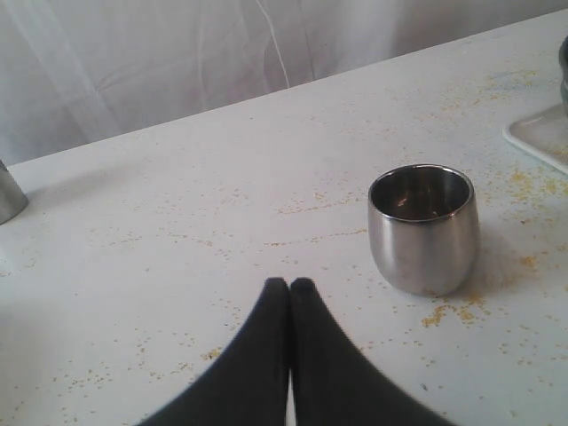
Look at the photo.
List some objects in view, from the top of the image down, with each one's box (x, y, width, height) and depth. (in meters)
white tray: [503, 105, 65, 69], 0.441 m
stainless steel cup: [368, 164, 112, 132], 0.275 m

